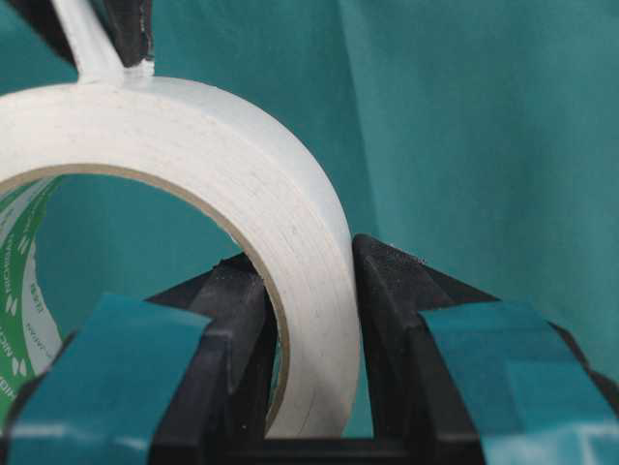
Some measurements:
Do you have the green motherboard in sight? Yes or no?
no
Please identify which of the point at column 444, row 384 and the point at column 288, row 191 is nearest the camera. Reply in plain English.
The point at column 444, row 384, by the look of it.
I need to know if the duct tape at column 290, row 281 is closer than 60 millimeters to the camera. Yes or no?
no
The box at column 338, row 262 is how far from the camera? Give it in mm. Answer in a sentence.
I don't see the box anywhere in the frame.
